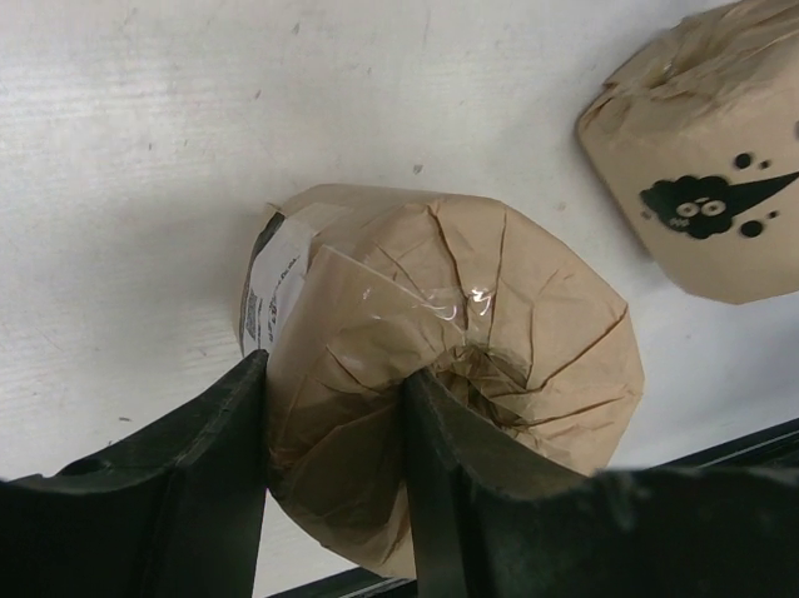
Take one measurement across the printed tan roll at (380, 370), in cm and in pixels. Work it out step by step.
Physical span ≈ 8.6 cm
Edges: (269, 435), (577, 257)
Apparent span = √((577 - 269)² + (435 - 257)²) = 356 px
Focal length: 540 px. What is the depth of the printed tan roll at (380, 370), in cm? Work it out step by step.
Distance from the camera = focal length · physical span / apparent span = 540 · 8.6 / 356 = 13.0 cm
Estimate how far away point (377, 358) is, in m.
0.120
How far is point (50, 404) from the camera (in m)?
0.240
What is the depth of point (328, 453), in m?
0.123
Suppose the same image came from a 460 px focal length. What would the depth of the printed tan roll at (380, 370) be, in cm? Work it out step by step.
Distance from the camera = focal length · physical span / apparent span = 460 · 8.6 / 356 = 11.1 cm
